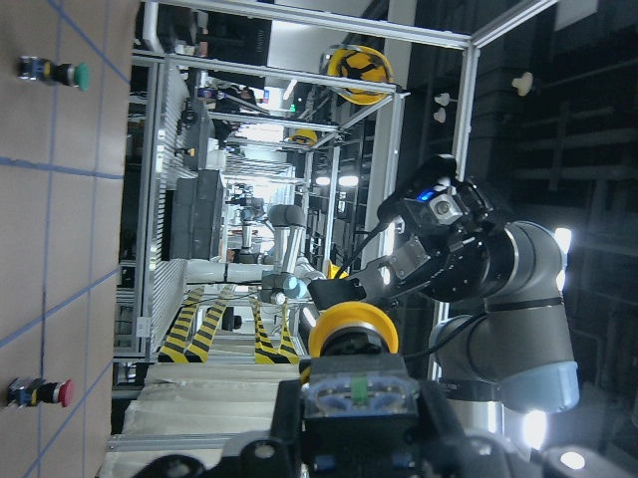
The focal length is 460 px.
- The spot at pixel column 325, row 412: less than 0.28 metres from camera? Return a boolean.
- True
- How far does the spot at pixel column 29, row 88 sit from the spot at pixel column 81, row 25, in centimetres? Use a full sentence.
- distance from the spot at pixel column 81, row 25 to the spot at pixel column 29, row 88 is roughly 25.6 centimetres
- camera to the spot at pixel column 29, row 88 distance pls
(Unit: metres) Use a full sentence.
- The range from the camera to the spot at pixel column 29, row 88 is 0.641 metres.
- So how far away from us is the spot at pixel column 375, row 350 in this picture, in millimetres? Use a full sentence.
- The z-distance from the camera to the spot at pixel column 375, row 350 is 179 millimetres.
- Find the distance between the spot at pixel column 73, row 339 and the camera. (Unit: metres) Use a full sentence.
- The camera is separated from the spot at pixel column 73, row 339 by 0.898 metres.
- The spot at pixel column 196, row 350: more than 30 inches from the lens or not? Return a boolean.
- True
